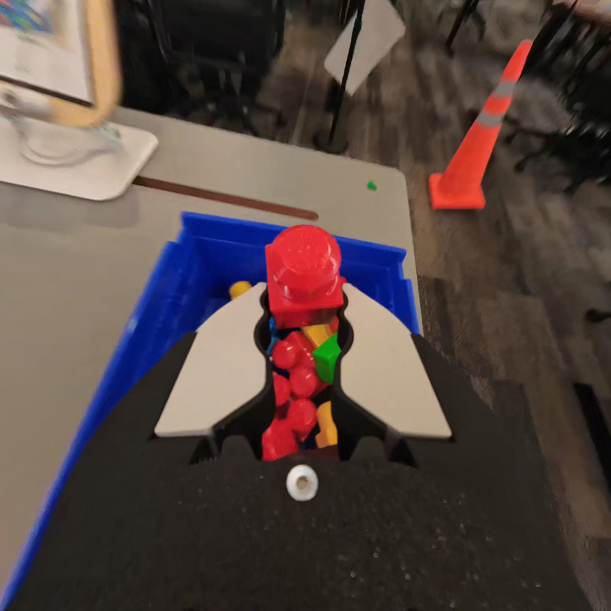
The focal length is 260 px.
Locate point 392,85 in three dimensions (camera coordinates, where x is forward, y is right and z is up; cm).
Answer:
(233.8, 79.7, 201.0)

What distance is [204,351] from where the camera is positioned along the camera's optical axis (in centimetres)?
8.4

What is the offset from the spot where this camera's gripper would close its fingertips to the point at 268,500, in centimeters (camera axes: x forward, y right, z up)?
(-9.7, -0.6, -4.5)

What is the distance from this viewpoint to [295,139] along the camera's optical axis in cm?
172.6

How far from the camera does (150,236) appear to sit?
0.333 m

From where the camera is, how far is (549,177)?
198.6cm

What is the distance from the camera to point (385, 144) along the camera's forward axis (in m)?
1.865

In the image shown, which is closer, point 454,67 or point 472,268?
point 472,268

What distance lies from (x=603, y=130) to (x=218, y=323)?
3.512m

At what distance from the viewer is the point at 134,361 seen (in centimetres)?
17.9

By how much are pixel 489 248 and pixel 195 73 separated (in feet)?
7.406

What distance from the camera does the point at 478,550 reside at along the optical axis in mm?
41

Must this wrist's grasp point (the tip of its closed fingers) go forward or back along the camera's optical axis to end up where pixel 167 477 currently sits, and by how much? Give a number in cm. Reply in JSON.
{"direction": "back", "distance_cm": 9.0}

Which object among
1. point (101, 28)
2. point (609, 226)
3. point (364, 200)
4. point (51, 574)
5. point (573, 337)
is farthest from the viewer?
point (609, 226)

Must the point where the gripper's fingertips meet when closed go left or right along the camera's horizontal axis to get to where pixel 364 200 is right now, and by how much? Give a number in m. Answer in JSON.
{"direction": "right", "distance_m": 0.100}

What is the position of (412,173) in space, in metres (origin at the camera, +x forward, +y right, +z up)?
(1.745, 0.729, 0.896)

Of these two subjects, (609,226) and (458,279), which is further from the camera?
(609,226)

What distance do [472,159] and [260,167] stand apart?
1.481 m

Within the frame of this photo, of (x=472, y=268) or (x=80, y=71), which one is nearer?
(x=80, y=71)

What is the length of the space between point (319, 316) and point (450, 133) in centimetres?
268.1

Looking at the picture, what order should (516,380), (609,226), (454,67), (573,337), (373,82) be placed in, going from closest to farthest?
(516,380), (573,337), (609,226), (373,82), (454,67)

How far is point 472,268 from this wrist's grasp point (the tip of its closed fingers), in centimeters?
158.1

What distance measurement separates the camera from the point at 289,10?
2.786m

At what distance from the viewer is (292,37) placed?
2501 millimetres

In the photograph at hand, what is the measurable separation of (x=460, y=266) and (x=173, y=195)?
147.2 centimetres

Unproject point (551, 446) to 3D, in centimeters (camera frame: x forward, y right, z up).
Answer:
(102.0, 97.7, -56.0)

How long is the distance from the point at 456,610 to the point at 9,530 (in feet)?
1.030
